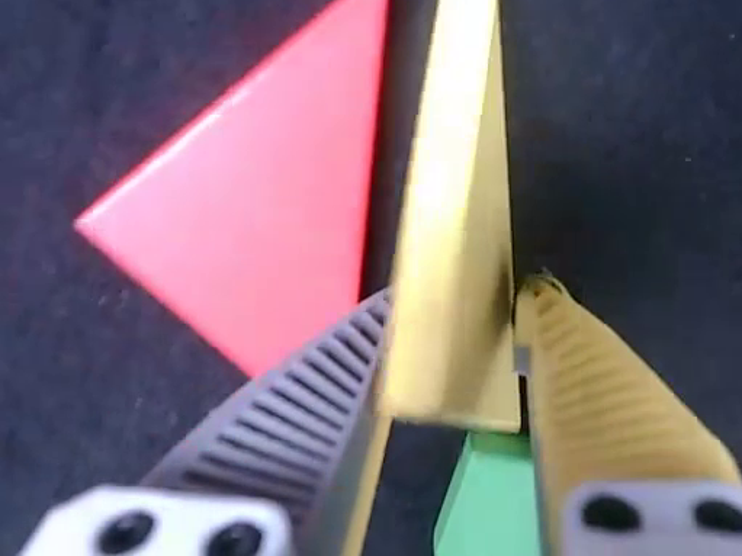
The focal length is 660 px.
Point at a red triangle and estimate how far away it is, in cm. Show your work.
Pixel: (237, 222)
Edges: (226, 93), (362, 252)
Apparent size = sqrt((362 - 226)^2 + (252 - 93)^2) = 209 px
Actual size ≈ 3.6 cm
Depth = focal length * actual size / apparent size = 660 * 3.6 / 209 = 11.4 cm
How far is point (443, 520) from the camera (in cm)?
14.9
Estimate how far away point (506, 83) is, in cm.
10.9
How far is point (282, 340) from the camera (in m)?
0.128
